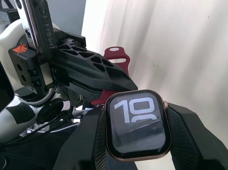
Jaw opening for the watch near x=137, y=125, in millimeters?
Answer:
The watch near x=137, y=125 has a width of 33 millimetres.
